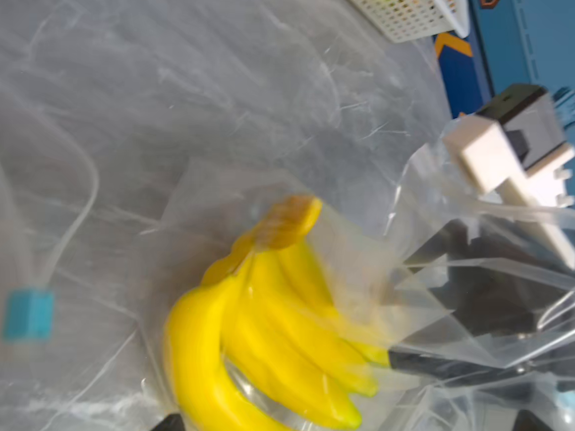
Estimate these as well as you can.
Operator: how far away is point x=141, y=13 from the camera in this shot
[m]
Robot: ~0.267 m
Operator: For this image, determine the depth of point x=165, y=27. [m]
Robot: ~0.276 m
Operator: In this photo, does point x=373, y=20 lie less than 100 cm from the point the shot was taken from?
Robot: yes
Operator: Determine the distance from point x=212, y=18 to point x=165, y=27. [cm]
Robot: ~4.6 cm
